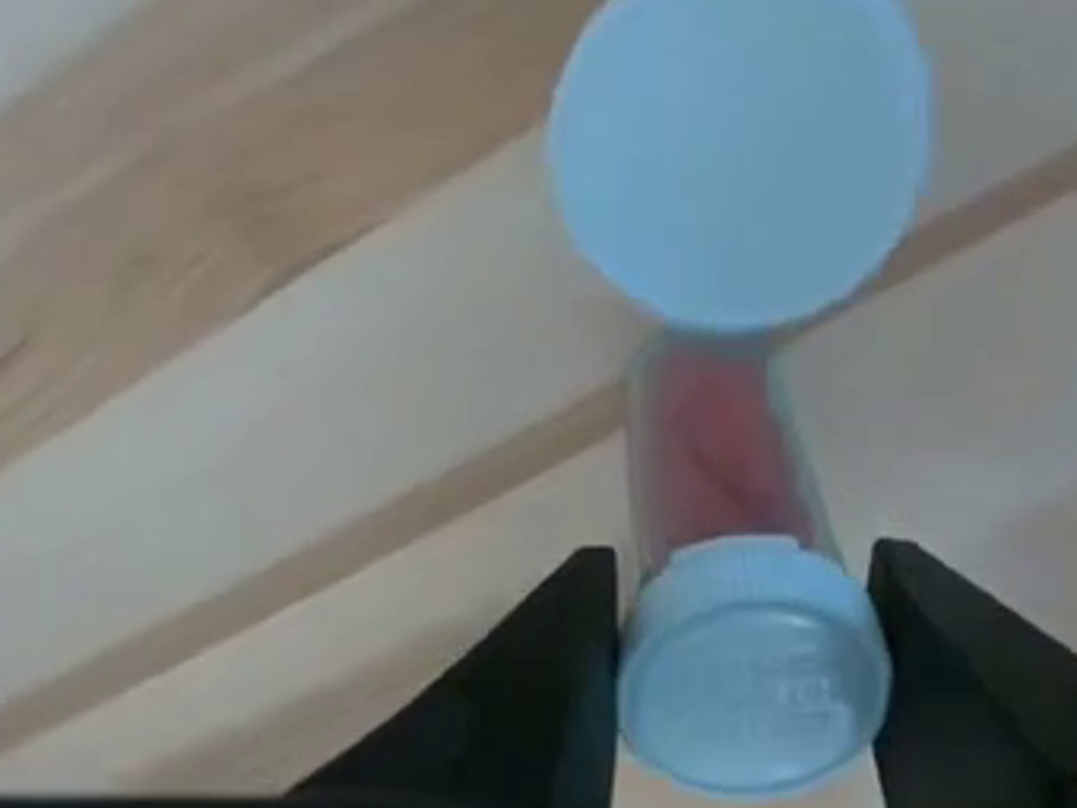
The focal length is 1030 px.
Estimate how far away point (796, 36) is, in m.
0.063
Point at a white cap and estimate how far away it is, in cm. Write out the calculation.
Position in the image: (736, 137)
Edge pixels: (546, 139), (929, 139)
Span in the image = 929 - 546 = 383 px
Actual span ≈ 2.5 cm
Distance from the camera = focal length * actual span / span in the image = 1030 * 2.5 / 383 = 6.7 cm
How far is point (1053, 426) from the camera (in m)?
0.150
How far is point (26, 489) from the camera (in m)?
0.160
